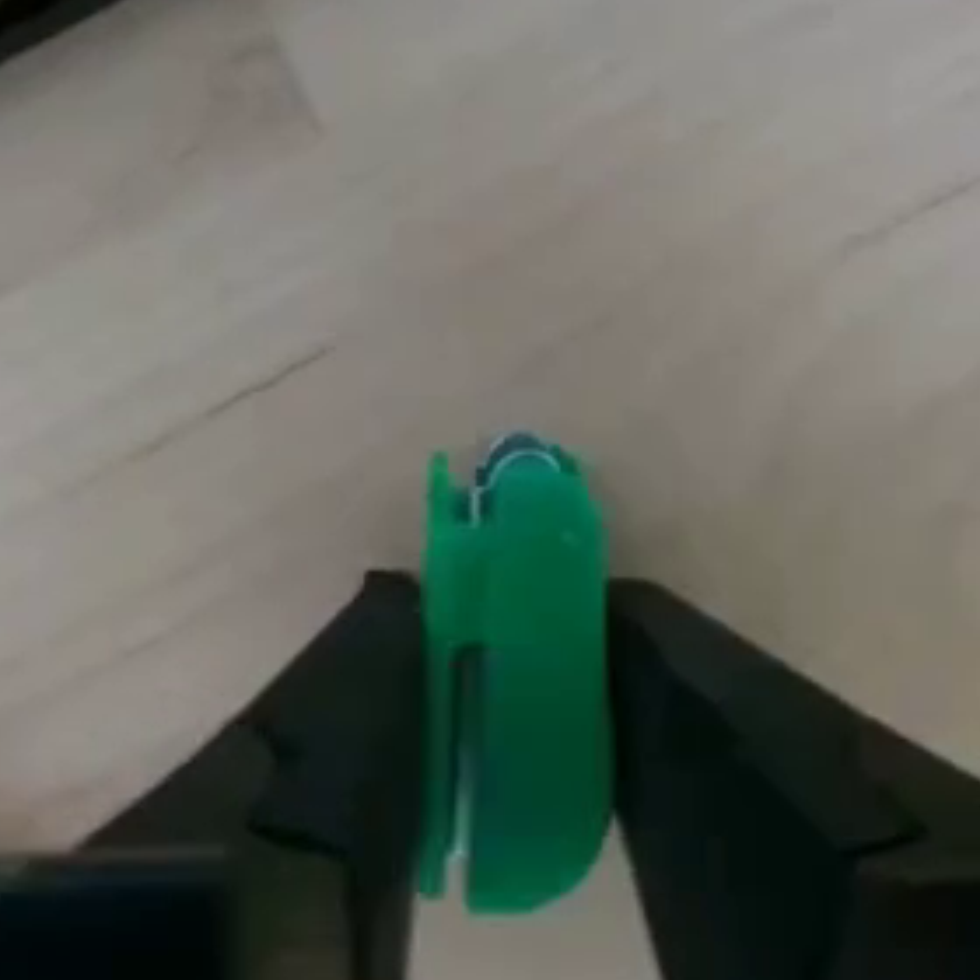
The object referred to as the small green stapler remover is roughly 37 millimeters long.
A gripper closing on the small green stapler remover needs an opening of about 13 millimeters.
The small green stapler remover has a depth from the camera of 83 millimeters.
